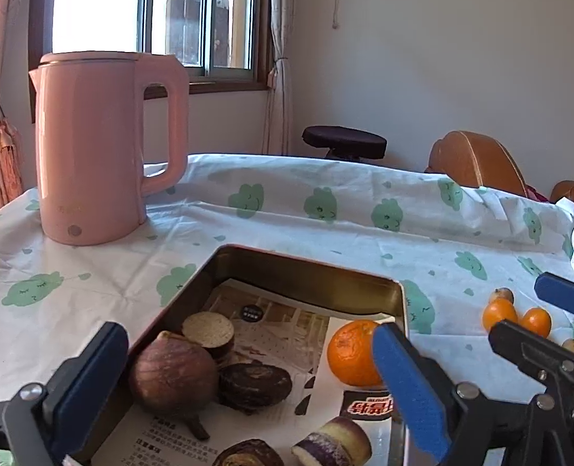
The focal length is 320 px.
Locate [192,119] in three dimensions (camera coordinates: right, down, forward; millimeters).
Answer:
(-485, -598, 1525)

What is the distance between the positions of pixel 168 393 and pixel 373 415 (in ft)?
0.406

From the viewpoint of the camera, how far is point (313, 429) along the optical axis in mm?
159

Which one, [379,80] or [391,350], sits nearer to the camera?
[391,350]

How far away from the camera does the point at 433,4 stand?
177.8 cm

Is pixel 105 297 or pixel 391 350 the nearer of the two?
pixel 391 350

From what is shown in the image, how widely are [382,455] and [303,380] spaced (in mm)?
74

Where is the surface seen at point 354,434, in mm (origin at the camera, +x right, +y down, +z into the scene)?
(35, 96, 127)

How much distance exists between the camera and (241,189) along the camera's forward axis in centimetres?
40.7

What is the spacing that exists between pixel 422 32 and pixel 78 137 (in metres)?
2.556

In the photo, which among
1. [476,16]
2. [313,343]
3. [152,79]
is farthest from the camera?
[476,16]

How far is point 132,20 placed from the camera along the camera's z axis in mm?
1050

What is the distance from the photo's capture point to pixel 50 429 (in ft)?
0.161

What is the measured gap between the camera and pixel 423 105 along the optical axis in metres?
2.172

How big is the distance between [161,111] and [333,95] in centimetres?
153.9

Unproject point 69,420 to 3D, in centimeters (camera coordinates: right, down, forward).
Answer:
(-5.4, 4.8, 5.5)

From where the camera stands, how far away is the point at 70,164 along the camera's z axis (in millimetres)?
266

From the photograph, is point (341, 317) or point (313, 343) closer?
point (313, 343)

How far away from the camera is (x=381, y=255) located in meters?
0.348

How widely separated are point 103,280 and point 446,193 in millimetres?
462

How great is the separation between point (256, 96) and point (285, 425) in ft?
7.360

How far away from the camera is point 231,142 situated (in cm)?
194.8

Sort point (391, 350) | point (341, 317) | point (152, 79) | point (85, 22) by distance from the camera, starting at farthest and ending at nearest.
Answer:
1. point (85, 22)
2. point (152, 79)
3. point (341, 317)
4. point (391, 350)
